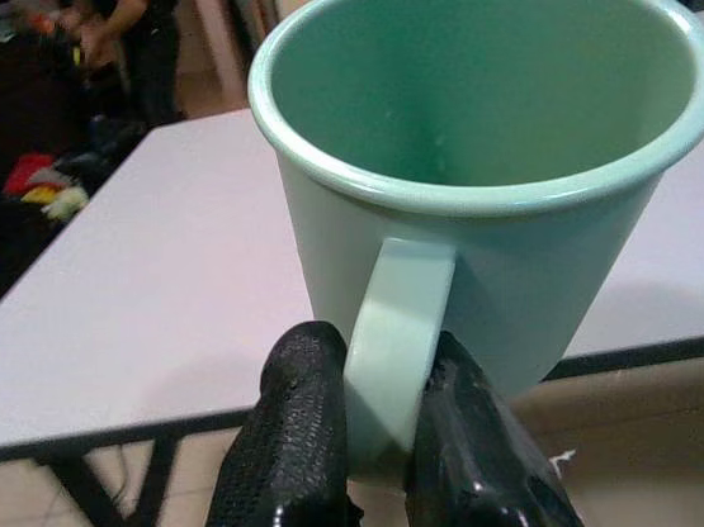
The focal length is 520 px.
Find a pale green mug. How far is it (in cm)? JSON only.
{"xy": [477, 148], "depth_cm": 14.9}
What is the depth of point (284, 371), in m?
0.074
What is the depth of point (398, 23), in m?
0.124
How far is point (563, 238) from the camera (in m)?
0.080
